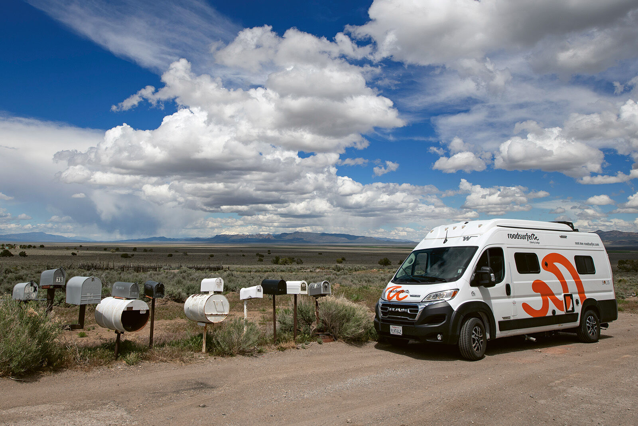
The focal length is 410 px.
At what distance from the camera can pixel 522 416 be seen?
5125 millimetres

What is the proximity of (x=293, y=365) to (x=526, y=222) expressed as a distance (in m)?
6.19

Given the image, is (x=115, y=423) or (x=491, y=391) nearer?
(x=115, y=423)

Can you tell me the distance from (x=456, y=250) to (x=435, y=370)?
105 inches

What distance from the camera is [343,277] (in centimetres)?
3100

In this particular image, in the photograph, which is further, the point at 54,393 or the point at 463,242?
the point at 463,242

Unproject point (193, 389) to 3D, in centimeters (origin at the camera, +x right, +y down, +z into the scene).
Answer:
(-183, 256, 597)

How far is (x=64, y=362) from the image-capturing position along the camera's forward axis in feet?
21.6

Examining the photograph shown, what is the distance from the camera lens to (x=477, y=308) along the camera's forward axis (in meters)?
7.96

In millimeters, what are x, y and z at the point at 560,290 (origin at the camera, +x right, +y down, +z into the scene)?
(5582, 1779, 9508)

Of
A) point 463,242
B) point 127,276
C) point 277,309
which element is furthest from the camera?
point 127,276

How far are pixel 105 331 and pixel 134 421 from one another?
23.7ft

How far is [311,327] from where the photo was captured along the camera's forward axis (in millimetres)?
10273

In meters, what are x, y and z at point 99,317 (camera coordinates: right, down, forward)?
(-3.78, 1.80, 7.07)

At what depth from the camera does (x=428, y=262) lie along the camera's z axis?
30.0 feet

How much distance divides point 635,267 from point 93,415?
54985mm

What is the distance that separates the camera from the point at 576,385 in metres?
6.36

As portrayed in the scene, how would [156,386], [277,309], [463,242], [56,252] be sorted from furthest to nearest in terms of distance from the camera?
[56,252] → [277,309] → [463,242] → [156,386]

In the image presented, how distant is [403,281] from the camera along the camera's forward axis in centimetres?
885

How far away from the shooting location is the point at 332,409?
533cm

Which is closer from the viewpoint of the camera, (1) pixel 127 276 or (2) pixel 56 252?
(1) pixel 127 276

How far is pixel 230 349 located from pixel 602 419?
598cm

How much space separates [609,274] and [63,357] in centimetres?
1245
